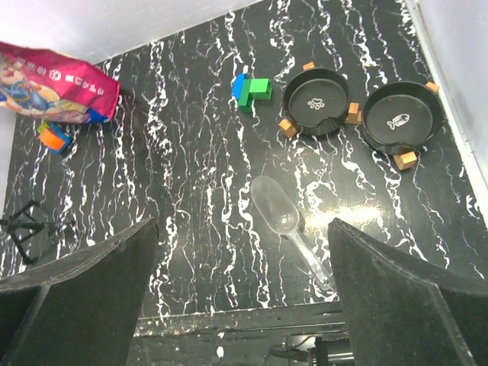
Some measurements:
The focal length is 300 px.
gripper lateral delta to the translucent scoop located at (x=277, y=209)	Right 6.5 centimetres
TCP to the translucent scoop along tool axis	26.2 centimetres
